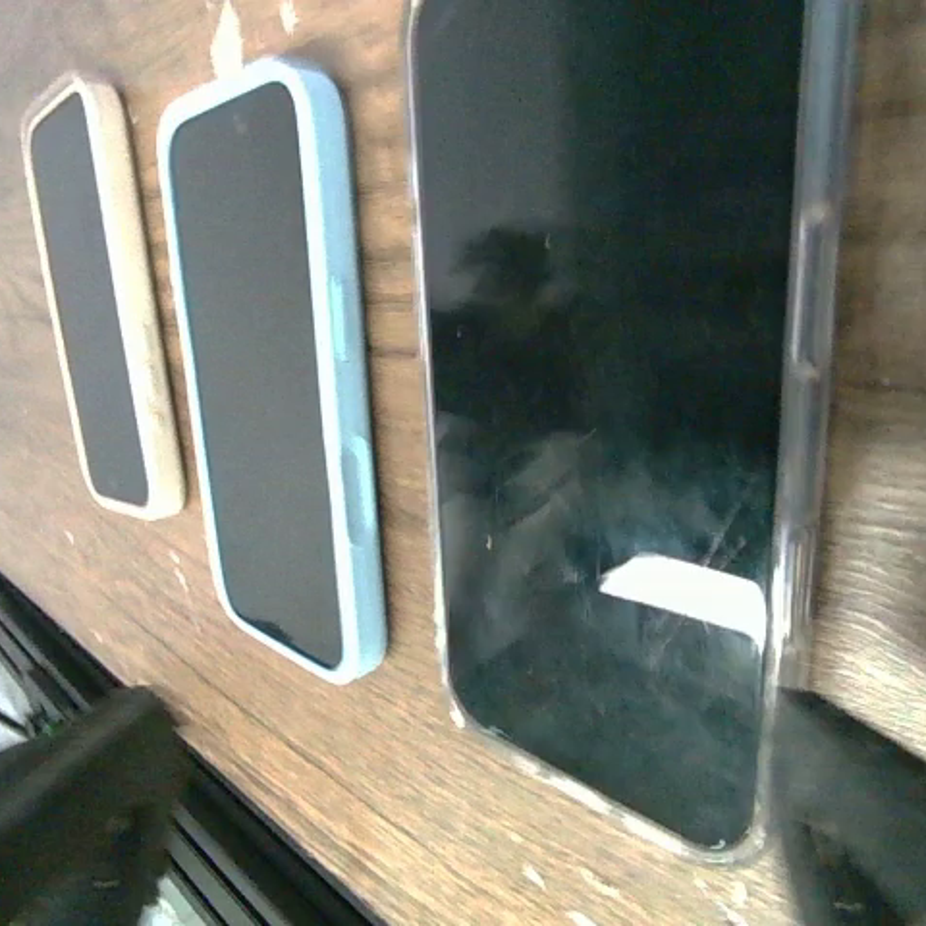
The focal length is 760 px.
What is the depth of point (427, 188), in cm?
13.8
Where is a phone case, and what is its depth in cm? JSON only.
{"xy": [103, 105], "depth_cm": 24.5}
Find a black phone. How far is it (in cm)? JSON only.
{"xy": [629, 163], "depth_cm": 10.7}
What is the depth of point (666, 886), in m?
0.15
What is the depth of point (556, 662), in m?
0.14
